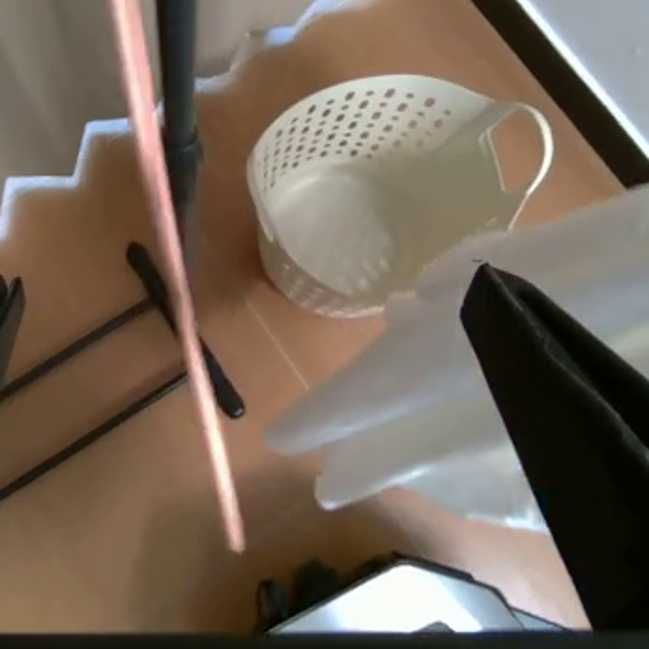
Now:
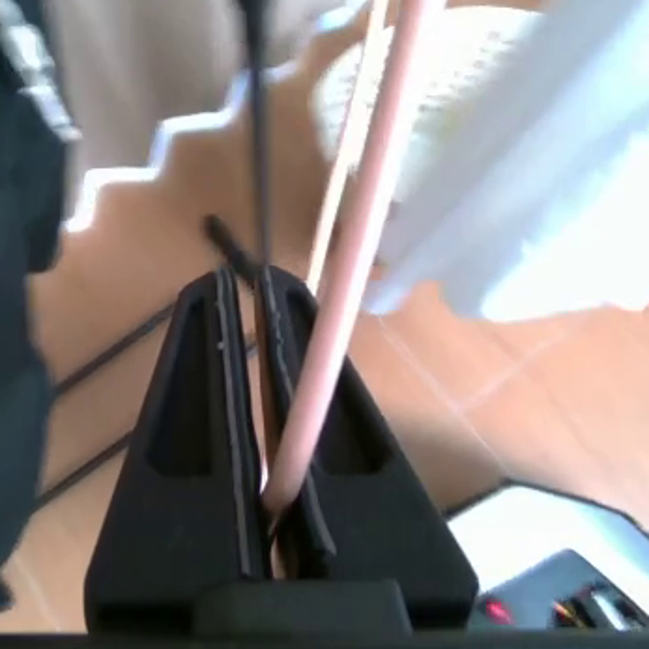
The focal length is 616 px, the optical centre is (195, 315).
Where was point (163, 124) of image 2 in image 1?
[87, 128]
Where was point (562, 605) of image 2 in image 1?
out of view
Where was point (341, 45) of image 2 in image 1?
[284, 66]
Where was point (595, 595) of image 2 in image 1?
out of view
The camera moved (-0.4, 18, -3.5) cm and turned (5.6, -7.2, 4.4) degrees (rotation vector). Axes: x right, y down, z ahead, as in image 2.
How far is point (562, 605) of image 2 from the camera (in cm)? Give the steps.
Match in image 1: out of view, so can't triangulate
Estimated depth: about 83.3 cm
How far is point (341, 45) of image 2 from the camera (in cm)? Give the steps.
Match in image 1: (284, 66)
Lens distortion: small
With the camera's turn undone = (284, 66) rotated by (-5.6, 7.2, -4.4) degrees = (343, 120)
Shift in y = 120 - 45 = 75 px
Pixels from centre = 120 - 315 = -195 px
Depth = (focal length * move down - pixels from centre * move ahead) / shift = (616 * 18 - (-195) * (-3.5)) / 75 = (11088 - 682.5) / 75 = 10405.5 / 75 = 138.7 cm
